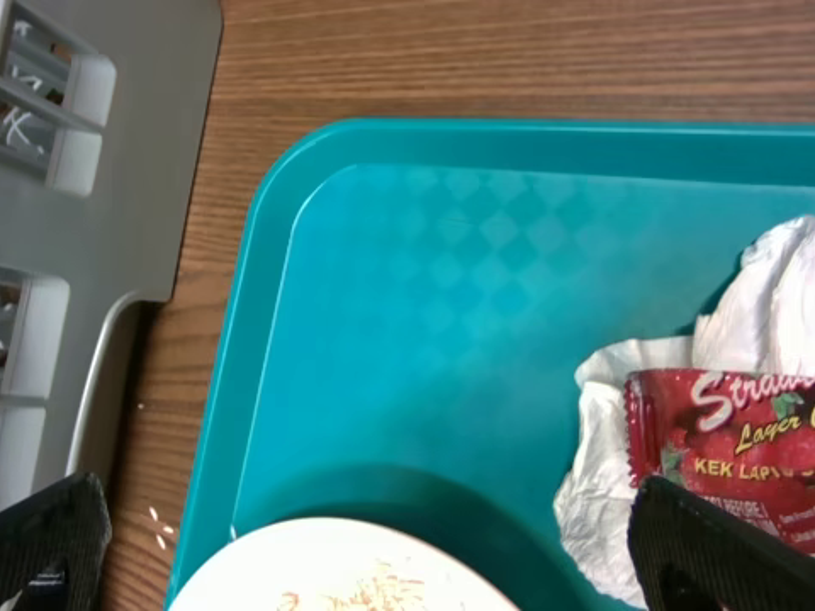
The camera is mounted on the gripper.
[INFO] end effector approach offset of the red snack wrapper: 4.2 centimetres
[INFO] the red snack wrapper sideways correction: right by 10.9 centimetres
